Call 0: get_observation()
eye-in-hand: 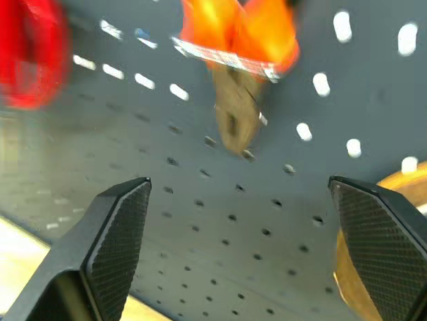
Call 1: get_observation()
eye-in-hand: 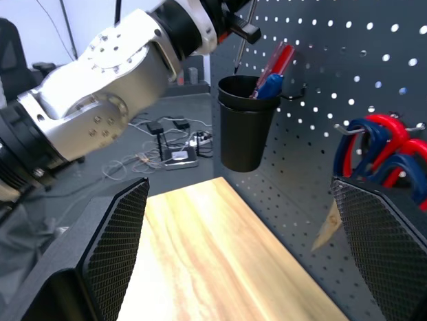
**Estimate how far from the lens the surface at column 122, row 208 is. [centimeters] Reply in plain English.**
It's about 7.8 cm away.

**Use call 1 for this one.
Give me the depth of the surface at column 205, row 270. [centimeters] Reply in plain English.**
Close to 43.9 cm.

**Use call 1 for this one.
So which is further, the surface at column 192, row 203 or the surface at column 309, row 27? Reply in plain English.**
The farther one is the surface at column 192, row 203.

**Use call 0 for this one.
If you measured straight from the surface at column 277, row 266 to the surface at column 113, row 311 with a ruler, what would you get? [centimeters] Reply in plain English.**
13.0 cm

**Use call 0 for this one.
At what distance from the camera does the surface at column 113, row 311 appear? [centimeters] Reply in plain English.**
Estimated at 6.9 cm.

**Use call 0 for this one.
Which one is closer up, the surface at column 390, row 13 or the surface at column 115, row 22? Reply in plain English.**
It's the surface at column 390, row 13.

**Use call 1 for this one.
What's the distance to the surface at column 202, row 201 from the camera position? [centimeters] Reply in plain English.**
Maybe 59.4 cm.

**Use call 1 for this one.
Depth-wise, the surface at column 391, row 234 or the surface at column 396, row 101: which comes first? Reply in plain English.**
The surface at column 391, row 234 is the nearer one.

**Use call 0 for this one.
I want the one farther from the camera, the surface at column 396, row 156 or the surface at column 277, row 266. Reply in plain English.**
The surface at column 277, row 266 is the farther one.

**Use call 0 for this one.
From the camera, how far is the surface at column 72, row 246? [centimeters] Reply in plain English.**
Estimated at 6.2 cm.

